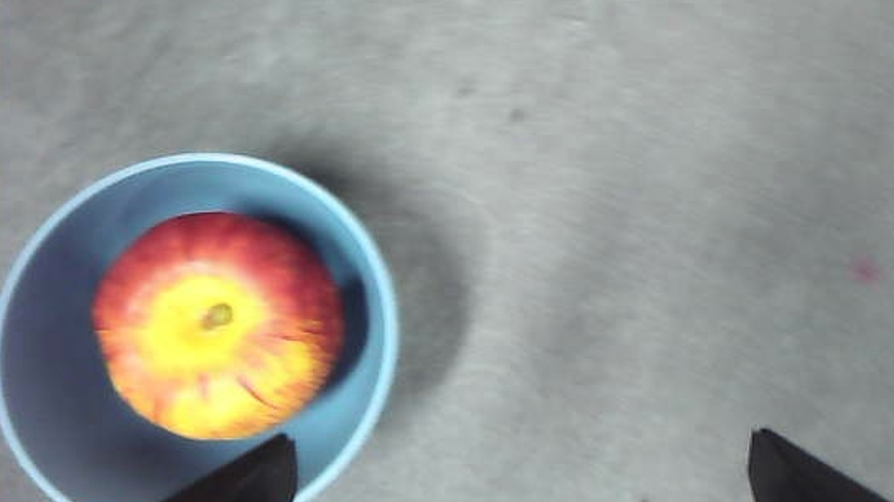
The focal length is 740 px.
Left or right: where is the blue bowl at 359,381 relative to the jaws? left
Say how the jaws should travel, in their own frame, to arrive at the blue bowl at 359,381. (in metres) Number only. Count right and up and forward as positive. [-0.06, -0.06, 0.12]
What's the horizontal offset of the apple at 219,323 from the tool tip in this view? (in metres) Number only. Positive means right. -0.09
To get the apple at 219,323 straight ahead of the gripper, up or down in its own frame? down
